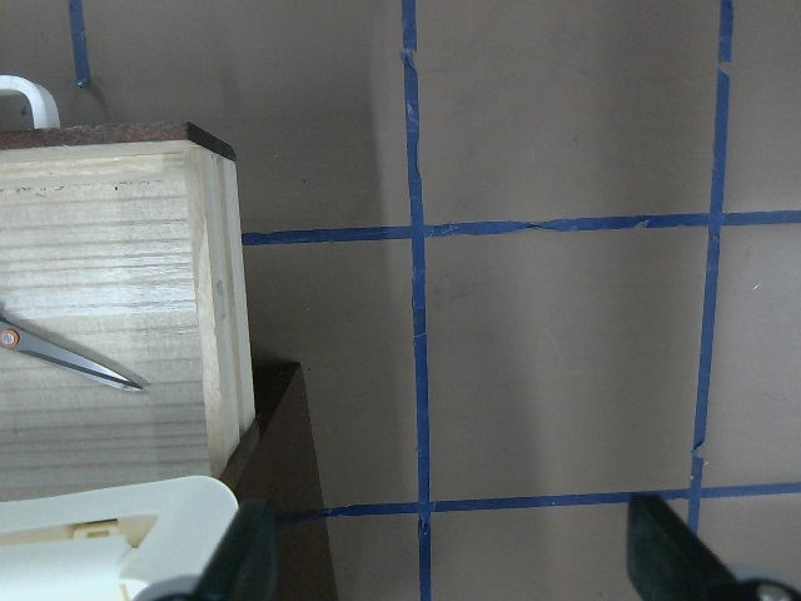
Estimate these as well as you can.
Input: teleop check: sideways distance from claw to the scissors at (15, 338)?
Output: I'd say 24.2cm left.
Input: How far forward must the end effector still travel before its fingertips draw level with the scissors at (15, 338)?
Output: About 18.5cm.
